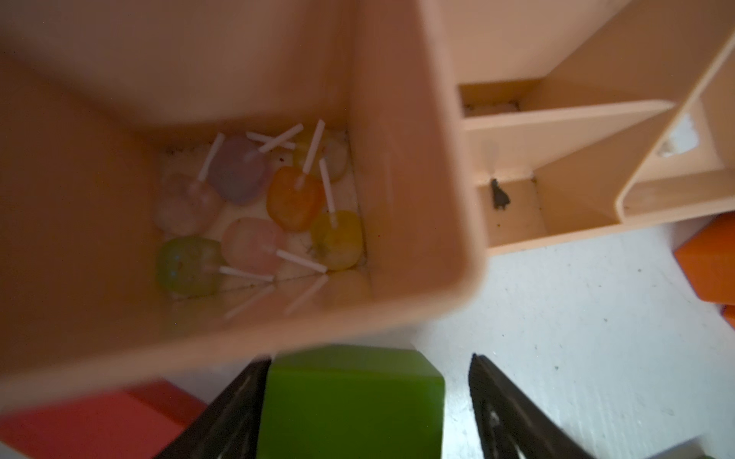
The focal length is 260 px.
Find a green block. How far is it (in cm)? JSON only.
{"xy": [353, 400], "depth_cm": 8.1}
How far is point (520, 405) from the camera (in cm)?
6.9
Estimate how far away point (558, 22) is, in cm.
7.6
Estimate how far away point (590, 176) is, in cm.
8.9
